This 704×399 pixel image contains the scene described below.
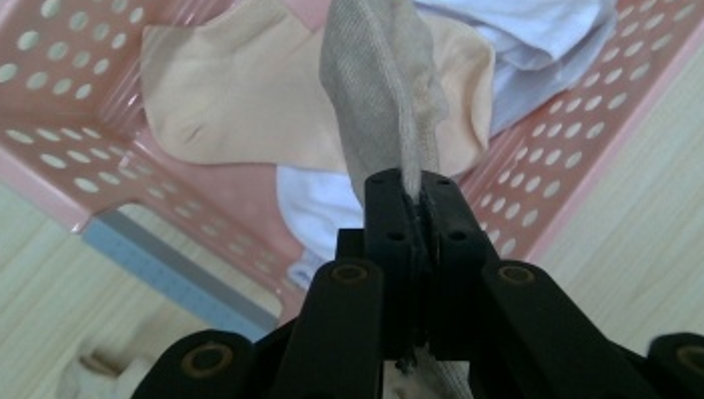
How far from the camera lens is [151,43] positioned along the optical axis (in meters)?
0.217

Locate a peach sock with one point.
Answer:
(233, 95)

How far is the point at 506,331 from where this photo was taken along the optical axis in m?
0.063

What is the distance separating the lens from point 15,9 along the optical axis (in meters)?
0.151

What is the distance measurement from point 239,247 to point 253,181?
1.67 inches

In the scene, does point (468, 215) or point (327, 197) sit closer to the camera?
point (468, 215)

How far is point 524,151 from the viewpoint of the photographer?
225mm

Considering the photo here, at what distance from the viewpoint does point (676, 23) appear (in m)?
0.170

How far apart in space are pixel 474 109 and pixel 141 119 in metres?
0.174

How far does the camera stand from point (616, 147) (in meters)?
0.162

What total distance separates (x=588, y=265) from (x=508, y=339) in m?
0.229

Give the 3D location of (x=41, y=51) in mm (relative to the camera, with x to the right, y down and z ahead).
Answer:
(-122, -59, 173)

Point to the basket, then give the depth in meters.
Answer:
(23,115), 0.182 meters

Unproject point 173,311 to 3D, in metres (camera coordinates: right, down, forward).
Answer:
(-0.101, 0.064, 0.252)

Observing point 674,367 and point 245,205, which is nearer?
point 674,367

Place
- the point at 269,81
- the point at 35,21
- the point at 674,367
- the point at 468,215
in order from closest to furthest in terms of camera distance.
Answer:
the point at 674,367
the point at 468,215
the point at 35,21
the point at 269,81

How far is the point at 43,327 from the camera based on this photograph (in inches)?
9.88

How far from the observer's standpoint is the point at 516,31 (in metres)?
0.197

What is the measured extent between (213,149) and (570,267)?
8.52 inches
